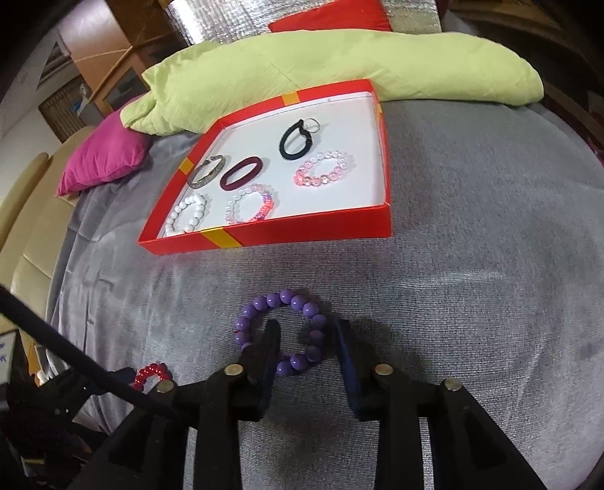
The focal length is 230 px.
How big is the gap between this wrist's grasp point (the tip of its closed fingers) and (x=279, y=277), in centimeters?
4.5

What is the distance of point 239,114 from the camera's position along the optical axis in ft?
1.051

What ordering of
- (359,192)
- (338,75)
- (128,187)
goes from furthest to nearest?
(128,187) > (338,75) > (359,192)

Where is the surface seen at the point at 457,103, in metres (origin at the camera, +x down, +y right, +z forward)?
(-0.233, 0.217, 0.218)

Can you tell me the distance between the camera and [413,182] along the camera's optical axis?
6.49 inches

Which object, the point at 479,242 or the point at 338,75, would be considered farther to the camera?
the point at 338,75

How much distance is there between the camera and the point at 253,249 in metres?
0.180

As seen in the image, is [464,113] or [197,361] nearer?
[197,361]

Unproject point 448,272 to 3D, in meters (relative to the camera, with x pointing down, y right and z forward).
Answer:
(0.004, 0.086, 0.122)

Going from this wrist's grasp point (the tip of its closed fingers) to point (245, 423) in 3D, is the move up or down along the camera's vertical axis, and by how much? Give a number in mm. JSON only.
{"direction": "down", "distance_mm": 61}

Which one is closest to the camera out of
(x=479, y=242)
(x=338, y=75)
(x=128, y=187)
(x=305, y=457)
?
(x=305, y=457)

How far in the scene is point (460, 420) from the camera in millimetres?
48

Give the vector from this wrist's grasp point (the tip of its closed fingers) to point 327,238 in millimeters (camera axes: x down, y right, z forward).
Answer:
(-55, 14, 29)

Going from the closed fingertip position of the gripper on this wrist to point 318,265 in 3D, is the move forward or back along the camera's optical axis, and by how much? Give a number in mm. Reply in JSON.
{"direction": "forward", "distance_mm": 24}

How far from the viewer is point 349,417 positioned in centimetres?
10.2

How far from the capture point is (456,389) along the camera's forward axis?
0.200 feet

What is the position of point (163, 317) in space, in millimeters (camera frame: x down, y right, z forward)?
(47, -131, 180)

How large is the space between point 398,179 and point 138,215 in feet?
1.300

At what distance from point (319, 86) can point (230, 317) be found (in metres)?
0.329

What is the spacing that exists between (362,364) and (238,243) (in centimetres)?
13.8

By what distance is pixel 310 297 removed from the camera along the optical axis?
0.144 metres

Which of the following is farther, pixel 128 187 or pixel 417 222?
pixel 128 187

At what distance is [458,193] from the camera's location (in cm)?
14.7

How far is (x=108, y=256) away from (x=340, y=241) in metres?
0.398

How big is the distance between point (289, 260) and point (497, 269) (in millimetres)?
143

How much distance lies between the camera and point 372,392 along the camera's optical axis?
7.0 centimetres

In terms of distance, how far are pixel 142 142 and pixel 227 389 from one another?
647 mm
